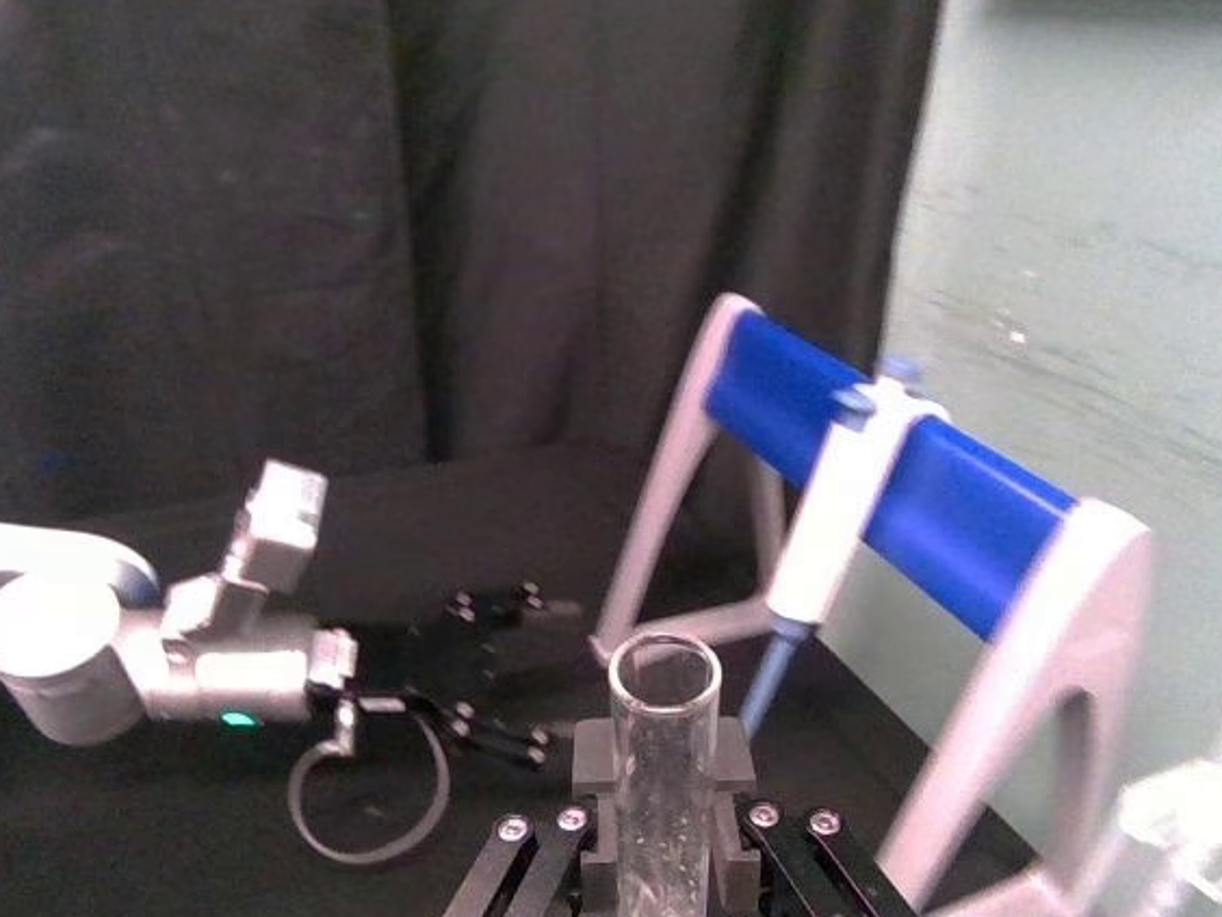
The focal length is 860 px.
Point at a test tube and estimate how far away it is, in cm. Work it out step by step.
Location: (666, 675)
Endpoints: (616, 776), (711, 776)
Apparent span = 711 - 616 = 95 px
Real span: about 1.5 cm
Distance from the camera = focal length * real span / apparent span = 860 * 1.5 / 95 = 13.6 cm
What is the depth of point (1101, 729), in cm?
37.3
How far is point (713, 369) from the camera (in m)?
0.55
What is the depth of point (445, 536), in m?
0.77
